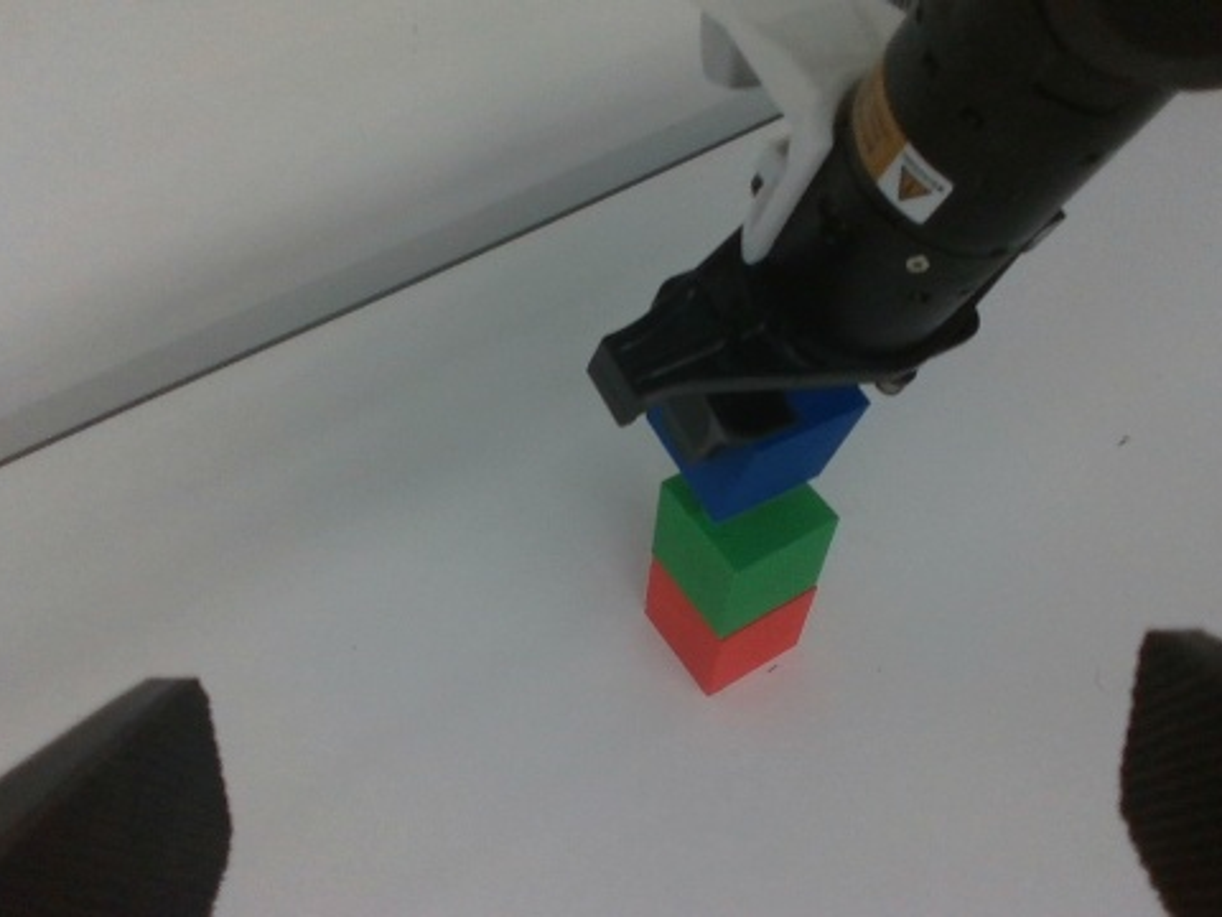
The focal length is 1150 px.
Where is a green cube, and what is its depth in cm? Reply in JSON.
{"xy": [742, 564], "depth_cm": 41.9}
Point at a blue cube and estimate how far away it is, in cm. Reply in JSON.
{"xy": [759, 469], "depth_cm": 39.1}
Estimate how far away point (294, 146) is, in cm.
60.7
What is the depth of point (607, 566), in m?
0.540
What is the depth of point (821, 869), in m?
0.457
